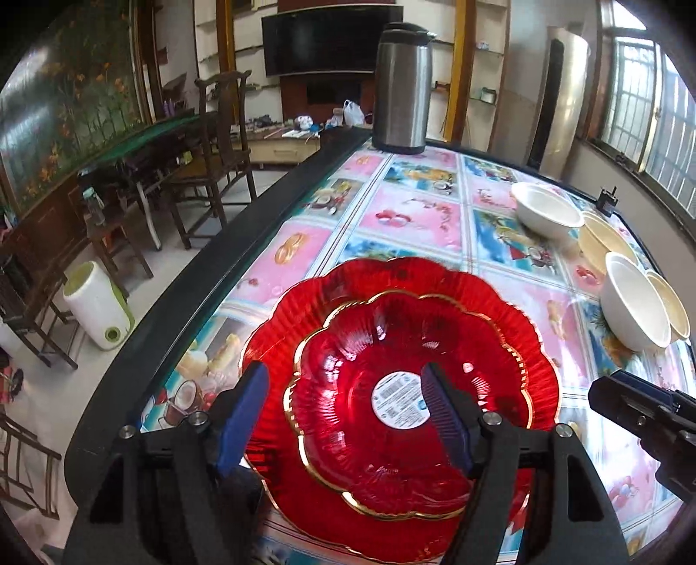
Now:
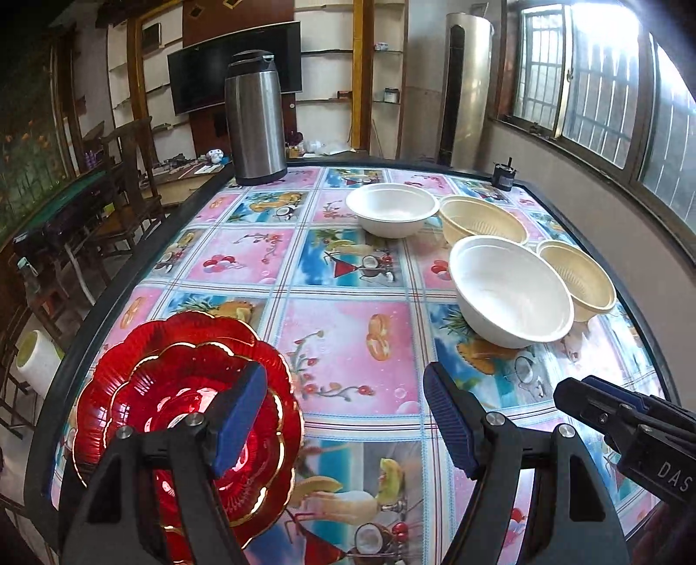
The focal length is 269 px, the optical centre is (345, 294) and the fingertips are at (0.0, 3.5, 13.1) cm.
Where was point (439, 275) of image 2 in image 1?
[583, 279]
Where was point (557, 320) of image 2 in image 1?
[659, 336]
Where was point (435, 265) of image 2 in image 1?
[578, 269]
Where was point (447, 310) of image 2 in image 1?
[592, 309]
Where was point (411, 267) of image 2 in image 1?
[564, 266]
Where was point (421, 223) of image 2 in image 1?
[571, 230]
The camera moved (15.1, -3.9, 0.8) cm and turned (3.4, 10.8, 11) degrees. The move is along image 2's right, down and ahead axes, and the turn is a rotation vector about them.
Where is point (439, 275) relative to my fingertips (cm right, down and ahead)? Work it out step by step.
In image 1: (583, 279)
Lens distortion: too large to triangulate
Depth ≈ 31.2 cm
Right of the camera ≈ 11.4 cm
Down from the camera ≈ -2.3 cm
From the fingertips = (right, down, depth) − fingertips = (11.4, -2.3, 31.2) − (0.0, 3.5, 13.1) = (11.4, -5.8, 18.1) cm
Between the fingers? no
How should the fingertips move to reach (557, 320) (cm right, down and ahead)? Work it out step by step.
In image 1: (659, 336)
Lens distortion: too large to triangulate
Depth ≈ 21.0 cm
Right of the camera ≈ 21.5 cm
Down from the camera ≈ 2.7 cm
From the fingertips = (right, down, depth) − fingertips = (21.5, 2.7, 21.0) − (0.0, 3.5, 13.1) = (21.5, -0.8, 7.9) cm
Between the fingers? no
